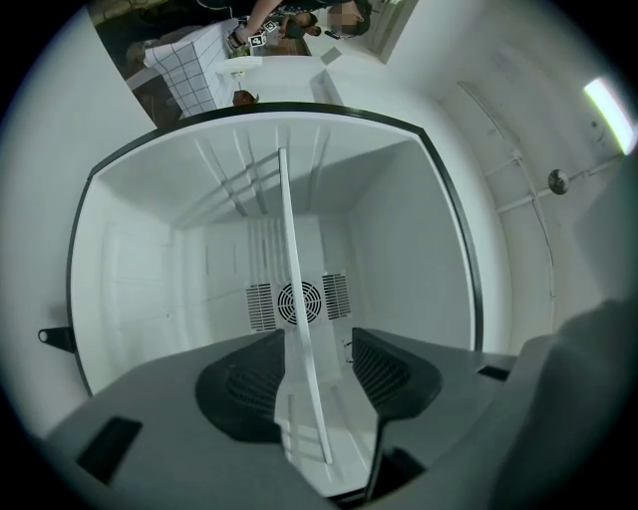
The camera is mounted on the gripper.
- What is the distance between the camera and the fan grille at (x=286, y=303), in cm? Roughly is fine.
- About 27 centimeters
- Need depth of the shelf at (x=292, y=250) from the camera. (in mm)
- About 129 millimeters
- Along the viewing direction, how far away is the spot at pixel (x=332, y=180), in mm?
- About 205 millimeters
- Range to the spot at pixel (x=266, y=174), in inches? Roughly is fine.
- About 7 inches
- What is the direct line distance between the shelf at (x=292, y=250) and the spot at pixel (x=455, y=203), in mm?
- About 174 millimeters
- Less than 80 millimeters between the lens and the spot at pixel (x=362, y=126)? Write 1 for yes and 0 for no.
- 0
